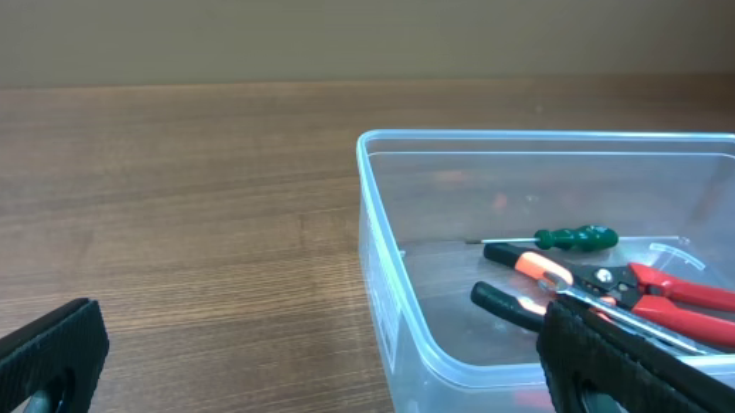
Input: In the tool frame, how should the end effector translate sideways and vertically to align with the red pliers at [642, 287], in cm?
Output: To line the gripper up with the red pliers at [642, 287] in its own frame, it should move 22.6 cm right and 15.4 cm down.
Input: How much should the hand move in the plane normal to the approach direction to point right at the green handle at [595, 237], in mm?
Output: Move the gripper 215 mm right and 146 mm down.
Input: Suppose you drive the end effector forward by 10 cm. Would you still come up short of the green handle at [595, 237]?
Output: yes
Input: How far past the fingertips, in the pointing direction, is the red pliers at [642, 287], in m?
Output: About 0.183 m.
